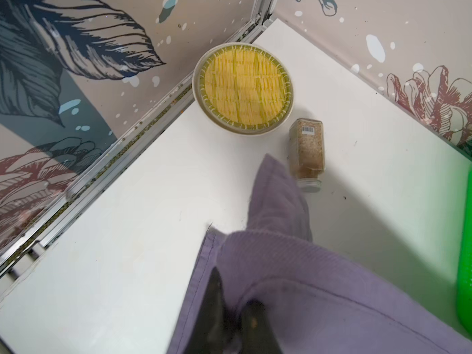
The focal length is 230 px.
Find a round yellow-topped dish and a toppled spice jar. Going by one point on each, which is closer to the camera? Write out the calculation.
Round yellow-topped dish: at (243, 86), depth ≈ 44.9 cm
Toppled spice jar: at (307, 152), depth ≈ 37.7 cm
Comparison: 37.7 < 44.9
Closer: toppled spice jar
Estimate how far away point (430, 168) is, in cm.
46.6
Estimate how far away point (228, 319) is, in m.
0.075
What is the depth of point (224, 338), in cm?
6.8
